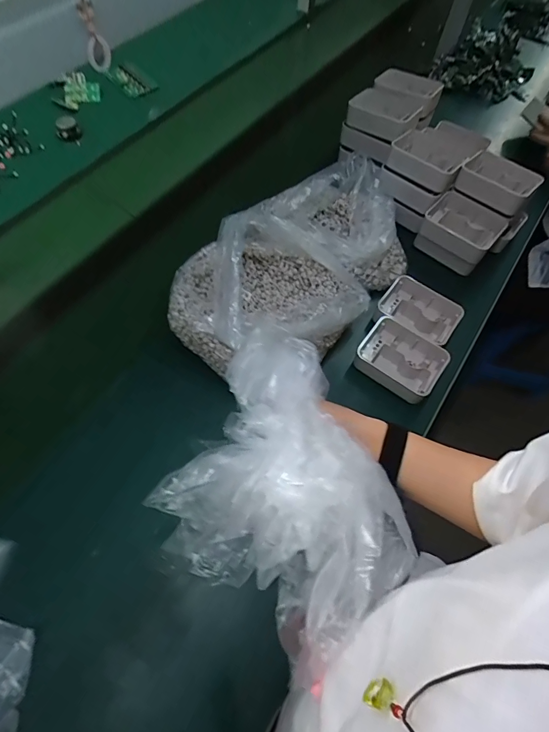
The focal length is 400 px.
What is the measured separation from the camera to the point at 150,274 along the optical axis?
32.08 inches

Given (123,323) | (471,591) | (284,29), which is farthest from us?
(284,29)

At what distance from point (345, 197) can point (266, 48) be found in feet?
2.71

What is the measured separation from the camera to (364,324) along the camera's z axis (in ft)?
2.34

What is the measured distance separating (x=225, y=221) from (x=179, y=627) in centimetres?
55.9

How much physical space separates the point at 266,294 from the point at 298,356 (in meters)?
0.29

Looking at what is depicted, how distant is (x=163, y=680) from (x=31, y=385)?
57.0 cm

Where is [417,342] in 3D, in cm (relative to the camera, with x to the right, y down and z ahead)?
(23.4, -3.8, 66.2)

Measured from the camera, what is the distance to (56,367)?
2.639ft

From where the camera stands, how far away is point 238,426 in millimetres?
358

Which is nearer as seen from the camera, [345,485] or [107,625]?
[345,485]

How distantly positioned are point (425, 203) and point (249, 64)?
3.018ft

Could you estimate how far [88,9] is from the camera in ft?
1.02

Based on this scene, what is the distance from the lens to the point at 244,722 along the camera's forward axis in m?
0.47

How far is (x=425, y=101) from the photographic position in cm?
78.5

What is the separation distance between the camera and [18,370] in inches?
30.70

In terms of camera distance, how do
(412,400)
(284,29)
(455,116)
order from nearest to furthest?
(412,400), (455,116), (284,29)

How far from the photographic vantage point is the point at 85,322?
31.61 inches

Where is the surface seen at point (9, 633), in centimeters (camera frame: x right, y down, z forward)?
(-30.0, 30.3, 45.7)

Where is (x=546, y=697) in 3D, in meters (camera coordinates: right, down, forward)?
(0.112, 0.136, 0.165)

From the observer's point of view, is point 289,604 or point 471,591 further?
point 289,604

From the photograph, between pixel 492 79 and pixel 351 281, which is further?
pixel 492 79

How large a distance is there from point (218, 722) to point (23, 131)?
1.11 metres
